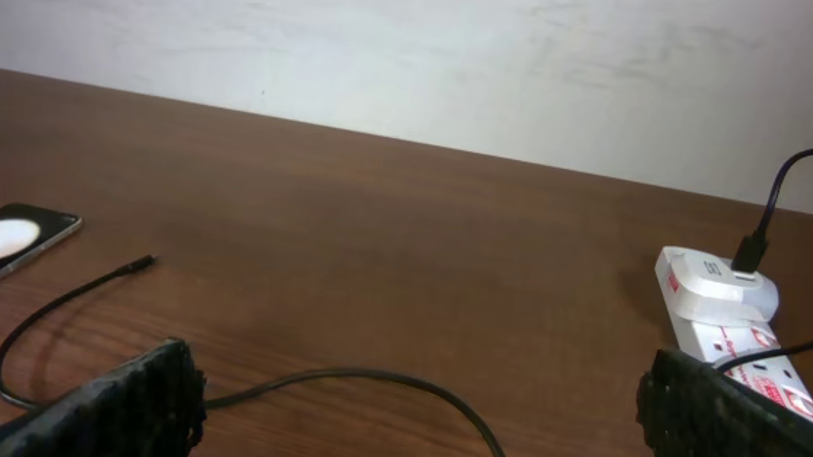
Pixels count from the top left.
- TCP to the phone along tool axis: 255 mm.
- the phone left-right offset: Left: 328 mm.
